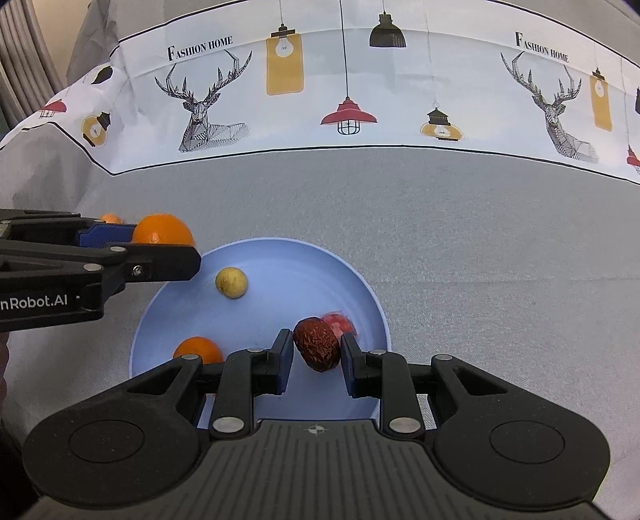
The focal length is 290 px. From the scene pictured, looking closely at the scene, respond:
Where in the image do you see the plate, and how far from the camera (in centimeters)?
(280, 256), 25.8 centimeters

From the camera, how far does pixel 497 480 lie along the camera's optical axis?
0.04 metres

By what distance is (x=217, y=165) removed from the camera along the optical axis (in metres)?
0.39

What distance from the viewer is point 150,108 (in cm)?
46.0

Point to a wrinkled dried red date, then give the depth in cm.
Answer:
[316, 349], 13.8 cm

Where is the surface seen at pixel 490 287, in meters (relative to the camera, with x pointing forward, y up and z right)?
(0.234, -0.018, 0.153)

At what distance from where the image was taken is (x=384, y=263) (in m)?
0.26

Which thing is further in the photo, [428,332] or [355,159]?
[355,159]

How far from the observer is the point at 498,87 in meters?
0.36

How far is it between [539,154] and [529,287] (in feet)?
0.87

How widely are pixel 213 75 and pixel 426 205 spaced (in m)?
0.42

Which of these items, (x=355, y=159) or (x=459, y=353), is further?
(x=355, y=159)

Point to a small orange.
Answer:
(198,350)

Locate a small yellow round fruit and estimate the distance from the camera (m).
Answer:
(231, 283), 0.240 m

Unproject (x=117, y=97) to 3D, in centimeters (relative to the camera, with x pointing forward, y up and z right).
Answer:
(42.0, 33.1, -39.0)

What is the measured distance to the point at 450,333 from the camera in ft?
0.71

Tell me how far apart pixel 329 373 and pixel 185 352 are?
0.339 feet

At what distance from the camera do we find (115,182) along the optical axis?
408mm

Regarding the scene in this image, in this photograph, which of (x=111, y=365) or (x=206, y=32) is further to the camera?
(x=206, y=32)

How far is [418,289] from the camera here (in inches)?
9.59

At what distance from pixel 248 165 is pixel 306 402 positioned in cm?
30.3
